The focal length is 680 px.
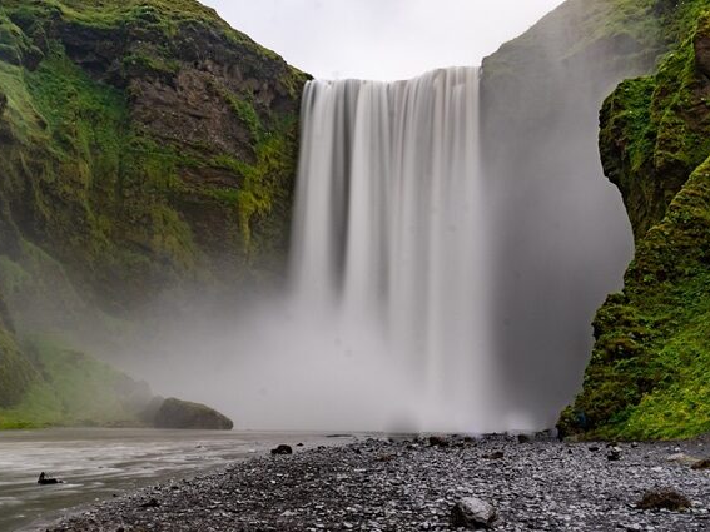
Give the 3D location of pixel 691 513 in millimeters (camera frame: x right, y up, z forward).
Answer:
(4667, -3435, 9268)

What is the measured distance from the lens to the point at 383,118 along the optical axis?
3078 inches

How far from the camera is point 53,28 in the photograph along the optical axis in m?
79.8

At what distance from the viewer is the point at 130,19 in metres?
80.4

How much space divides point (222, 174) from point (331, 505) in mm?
70212

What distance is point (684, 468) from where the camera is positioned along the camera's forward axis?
14035mm

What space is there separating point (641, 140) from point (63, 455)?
1235 inches

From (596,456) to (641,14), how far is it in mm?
56958

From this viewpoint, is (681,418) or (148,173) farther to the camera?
(148,173)

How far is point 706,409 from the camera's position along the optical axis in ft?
69.1

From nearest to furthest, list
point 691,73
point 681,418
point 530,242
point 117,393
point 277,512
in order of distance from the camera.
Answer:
point 277,512, point 681,418, point 691,73, point 117,393, point 530,242

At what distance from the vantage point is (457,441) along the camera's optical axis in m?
30.1

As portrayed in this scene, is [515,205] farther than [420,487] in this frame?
Yes

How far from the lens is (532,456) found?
18959mm

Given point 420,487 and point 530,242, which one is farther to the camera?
point 530,242

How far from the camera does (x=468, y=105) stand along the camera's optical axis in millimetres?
74398

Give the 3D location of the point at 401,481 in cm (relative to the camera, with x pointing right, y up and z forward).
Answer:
(93, -429, 1361)

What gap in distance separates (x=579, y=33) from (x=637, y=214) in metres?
40.6

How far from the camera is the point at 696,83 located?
3330cm

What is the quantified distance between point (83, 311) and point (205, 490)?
58.7 m

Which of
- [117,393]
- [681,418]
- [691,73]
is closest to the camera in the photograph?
[681,418]

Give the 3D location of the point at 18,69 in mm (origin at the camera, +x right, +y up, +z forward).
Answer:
(-35293, 20654, 73822)

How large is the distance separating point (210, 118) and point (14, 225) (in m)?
25.1
